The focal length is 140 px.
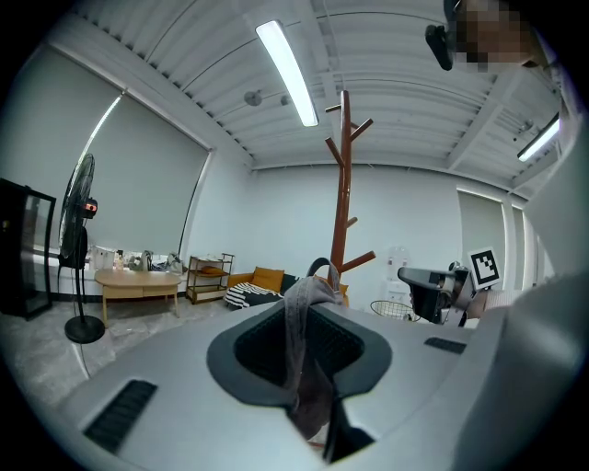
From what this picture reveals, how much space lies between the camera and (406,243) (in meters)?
1.70

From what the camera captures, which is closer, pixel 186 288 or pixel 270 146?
pixel 186 288

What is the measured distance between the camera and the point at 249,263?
2.52 metres

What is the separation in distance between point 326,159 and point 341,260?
7.798 ft

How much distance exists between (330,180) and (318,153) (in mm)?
568

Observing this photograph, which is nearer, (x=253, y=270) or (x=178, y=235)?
(x=178, y=235)

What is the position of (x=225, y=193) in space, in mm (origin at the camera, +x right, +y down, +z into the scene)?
(-1277, -764, 2335)

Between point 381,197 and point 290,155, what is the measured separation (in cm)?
181.8

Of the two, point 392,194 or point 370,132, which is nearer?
point 370,132

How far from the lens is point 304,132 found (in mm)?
1888

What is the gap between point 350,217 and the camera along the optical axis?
2064 mm

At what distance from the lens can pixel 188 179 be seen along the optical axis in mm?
1843

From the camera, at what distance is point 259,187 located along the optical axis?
9.187ft

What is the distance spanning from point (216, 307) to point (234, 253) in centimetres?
114.9

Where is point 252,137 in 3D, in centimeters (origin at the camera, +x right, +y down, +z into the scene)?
(-75.4, -175.2, 213.3)

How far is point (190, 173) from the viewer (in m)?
1.85

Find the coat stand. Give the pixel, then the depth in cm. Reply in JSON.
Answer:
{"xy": [342, 212], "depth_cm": 35.3}

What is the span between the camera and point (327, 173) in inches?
92.54

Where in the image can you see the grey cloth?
(304, 369)
